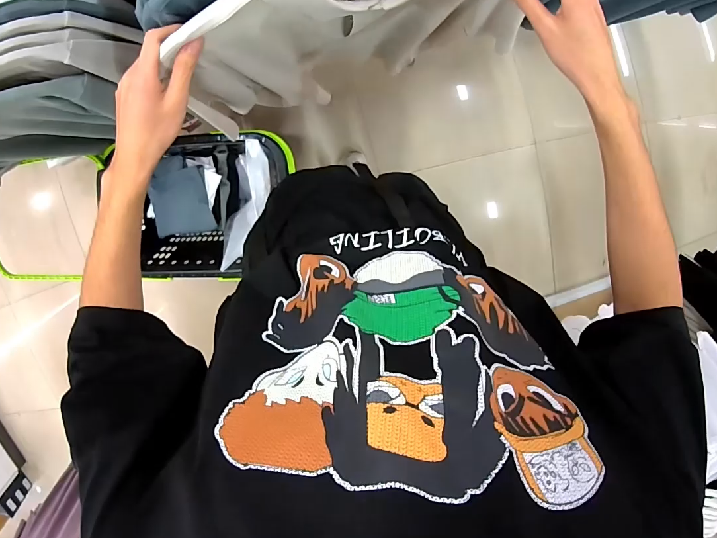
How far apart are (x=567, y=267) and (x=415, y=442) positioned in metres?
1.576

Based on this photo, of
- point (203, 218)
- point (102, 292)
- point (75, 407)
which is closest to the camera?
point (75, 407)

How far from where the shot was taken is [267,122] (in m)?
1.251

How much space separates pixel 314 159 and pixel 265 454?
1202mm

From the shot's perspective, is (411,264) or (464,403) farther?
(411,264)

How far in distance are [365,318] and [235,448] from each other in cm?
13.0

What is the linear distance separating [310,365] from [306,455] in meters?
0.087

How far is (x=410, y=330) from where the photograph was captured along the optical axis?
0.291 m

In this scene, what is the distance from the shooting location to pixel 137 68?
11.40 inches

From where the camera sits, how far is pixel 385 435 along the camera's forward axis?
0.670ft

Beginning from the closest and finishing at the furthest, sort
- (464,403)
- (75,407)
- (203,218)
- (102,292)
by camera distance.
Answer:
(464,403), (75,407), (102,292), (203,218)

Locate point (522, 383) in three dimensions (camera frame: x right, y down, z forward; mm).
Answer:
(118, 80, 266)

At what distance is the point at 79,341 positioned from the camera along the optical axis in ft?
1.079

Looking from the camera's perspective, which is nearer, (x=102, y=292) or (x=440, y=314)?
(x=440, y=314)

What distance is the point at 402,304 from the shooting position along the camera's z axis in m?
0.318

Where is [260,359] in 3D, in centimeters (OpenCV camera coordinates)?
(-7.6, 7.1, 30.8)

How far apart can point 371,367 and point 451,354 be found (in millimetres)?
55

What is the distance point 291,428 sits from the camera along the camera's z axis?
0.767 ft

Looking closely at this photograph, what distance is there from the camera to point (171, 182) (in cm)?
105.2

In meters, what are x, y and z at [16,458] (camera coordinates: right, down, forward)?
(-2.029, 1.160, 1.597)

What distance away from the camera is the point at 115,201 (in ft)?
1.066

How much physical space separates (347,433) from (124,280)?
26.6 cm
